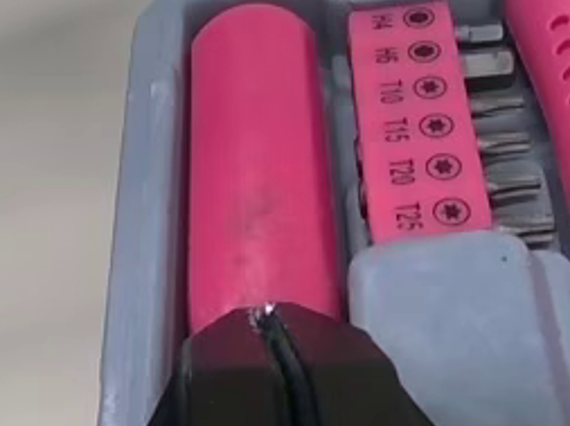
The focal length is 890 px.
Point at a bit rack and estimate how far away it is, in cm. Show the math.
Pixel: (420, 125)
Edge pixels: (359, 126), (470, 112)
Size in the image = sqrt((470 - 359)^2 + (126 - 112)^2) = 112 px
Physical size ≈ 1.6 cm
Depth = focal length * physical size / size in the image = 890 * 1.6 / 112 = 12.7 cm
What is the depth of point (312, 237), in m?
0.121
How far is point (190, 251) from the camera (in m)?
0.126
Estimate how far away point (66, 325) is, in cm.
14.2
